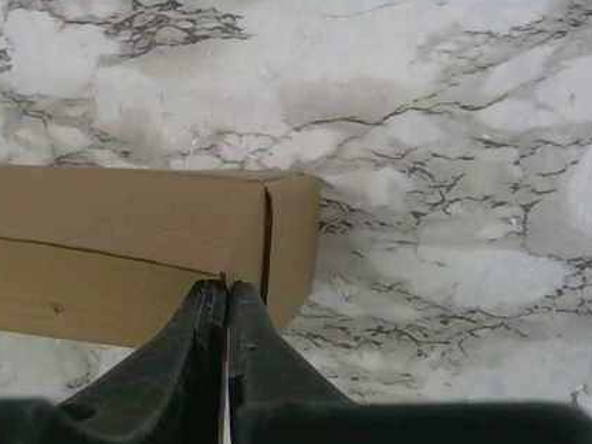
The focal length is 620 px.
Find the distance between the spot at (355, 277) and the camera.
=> 26.2 centimeters
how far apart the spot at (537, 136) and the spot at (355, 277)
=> 9.0 centimeters
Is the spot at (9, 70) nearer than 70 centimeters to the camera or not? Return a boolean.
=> true
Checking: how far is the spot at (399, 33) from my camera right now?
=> 25.4 centimeters
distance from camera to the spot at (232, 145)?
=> 27.1 centimeters
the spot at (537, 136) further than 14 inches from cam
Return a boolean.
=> false
